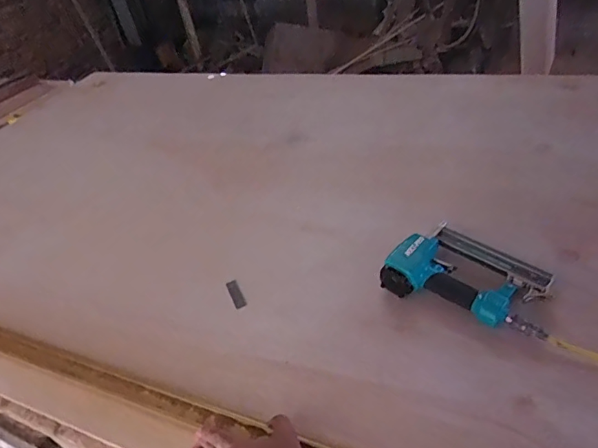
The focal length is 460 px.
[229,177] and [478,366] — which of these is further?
[229,177]

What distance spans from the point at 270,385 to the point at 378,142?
2.234ft

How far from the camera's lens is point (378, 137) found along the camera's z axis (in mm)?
1163

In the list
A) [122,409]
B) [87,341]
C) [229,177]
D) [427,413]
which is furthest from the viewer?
[229,177]

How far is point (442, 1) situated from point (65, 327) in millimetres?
2546

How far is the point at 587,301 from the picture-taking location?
2.254 feet

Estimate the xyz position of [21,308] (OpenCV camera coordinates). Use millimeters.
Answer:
(-524, 159, 880)

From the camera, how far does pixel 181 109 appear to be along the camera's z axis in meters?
1.511

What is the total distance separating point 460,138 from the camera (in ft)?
3.749

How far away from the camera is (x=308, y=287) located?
814mm

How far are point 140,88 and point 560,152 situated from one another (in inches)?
51.75

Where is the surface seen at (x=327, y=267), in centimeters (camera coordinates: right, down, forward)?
(5.2, 8.0, 84.2)

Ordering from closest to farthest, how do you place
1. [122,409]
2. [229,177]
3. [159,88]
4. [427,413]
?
1. [427,413]
2. [122,409]
3. [229,177]
4. [159,88]

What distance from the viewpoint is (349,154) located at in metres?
1.096

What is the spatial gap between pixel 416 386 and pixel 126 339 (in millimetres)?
499

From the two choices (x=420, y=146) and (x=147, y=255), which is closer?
(x=147, y=255)

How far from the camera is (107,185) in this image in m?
1.162

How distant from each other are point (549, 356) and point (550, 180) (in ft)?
1.432

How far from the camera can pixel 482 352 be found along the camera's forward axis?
65.5cm

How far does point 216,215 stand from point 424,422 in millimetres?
572

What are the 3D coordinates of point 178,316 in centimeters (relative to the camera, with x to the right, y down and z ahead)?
(-21.3, 16.4, 81.9)

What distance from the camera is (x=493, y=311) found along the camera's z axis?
0.675m

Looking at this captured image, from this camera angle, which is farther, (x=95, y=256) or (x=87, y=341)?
(x=95, y=256)
